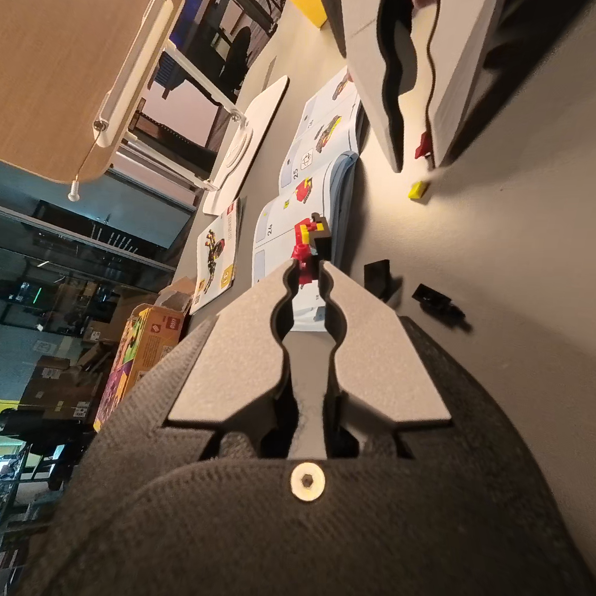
**Question:** Depth to the point at x=440, y=70, please. I need it in millimeters.
**Answer:** 119 mm or so.

**Question:** I'd like to know which is nearer the camera: the point at x=253, y=199 or the point at x=44, y=182.
**Answer:** The point at x=253, y=199 is closer to the camera.

**Question:** Does the point at x=267, y=367 or the point at x=537, y=209 sit farther from the camera?
**Answer:** My answer is the point at x=537, y=209.

**Question:** Which is farther away in this picture, the point at x=26, y=490 or the point at x=241, y=223?
**Answer:** The point at x=26, y=490 is further.

